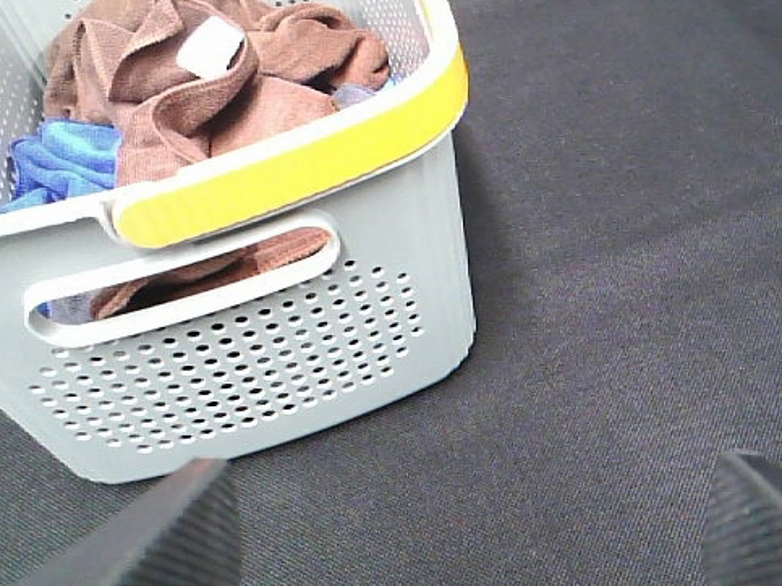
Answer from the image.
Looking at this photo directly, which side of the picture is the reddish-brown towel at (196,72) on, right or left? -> left
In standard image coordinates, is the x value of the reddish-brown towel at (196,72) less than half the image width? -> yes
